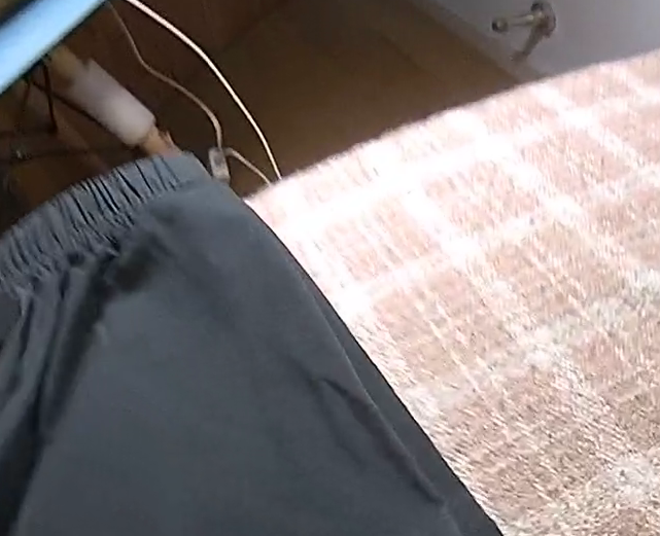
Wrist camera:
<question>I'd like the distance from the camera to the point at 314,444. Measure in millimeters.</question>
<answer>Depth: 160 millimeters.</answer>
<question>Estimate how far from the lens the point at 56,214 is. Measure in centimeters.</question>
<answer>I'd estimate 26 centimeters.</answer>
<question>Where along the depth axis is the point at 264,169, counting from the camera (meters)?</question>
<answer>It's about 0.82 meters away.</answer>
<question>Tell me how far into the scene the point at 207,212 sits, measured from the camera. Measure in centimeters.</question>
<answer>Maybe 23 centimeters.</answer>
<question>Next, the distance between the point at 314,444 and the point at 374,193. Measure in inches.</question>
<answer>Straight line: 4 inches.</answer>
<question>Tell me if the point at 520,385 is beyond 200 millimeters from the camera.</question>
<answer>no</answer>
